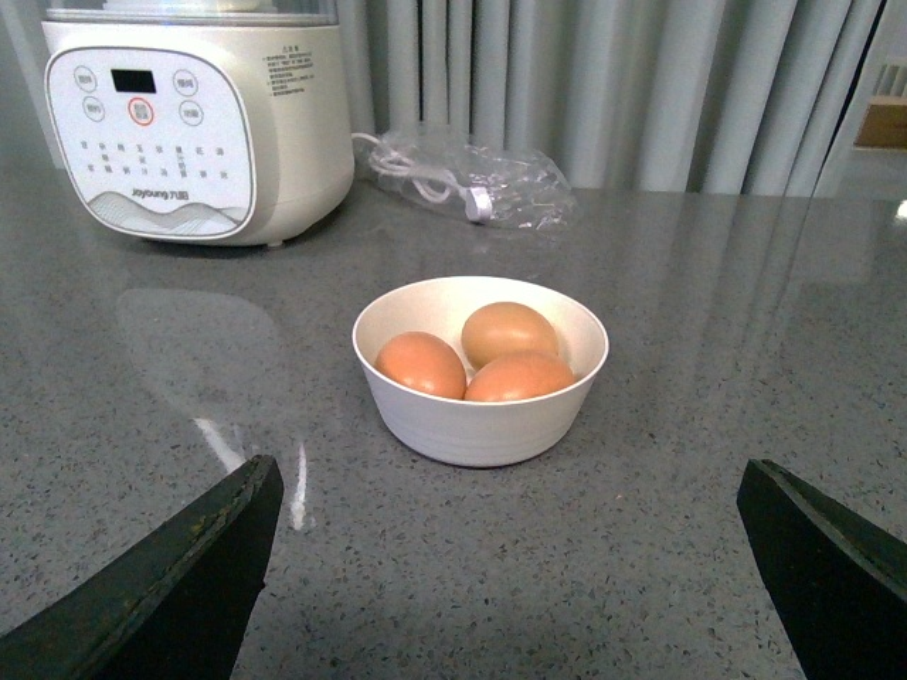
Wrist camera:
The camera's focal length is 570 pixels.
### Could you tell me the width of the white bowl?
The breadth of the white bowl is about 4.2 in.

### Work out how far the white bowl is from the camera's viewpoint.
In this image, the depth of the white bowl is roughly 9.2 in.

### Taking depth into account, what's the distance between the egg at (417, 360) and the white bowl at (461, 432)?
The egg at (417, 360) and the white bowl at (461, 432) are 1.7 in apart.

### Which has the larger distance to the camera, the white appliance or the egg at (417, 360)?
Of the white appliance and the egg at (417, 360), the one farther from the camera is the white appliance.

